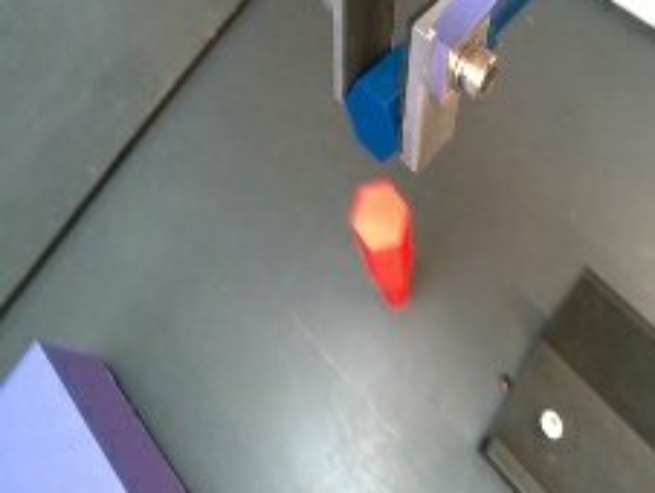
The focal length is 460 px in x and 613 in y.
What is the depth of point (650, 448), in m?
0.228
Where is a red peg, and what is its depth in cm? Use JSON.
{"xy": [381, 216], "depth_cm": 18.1}
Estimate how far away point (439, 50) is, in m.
0.115
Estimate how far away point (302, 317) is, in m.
0.277
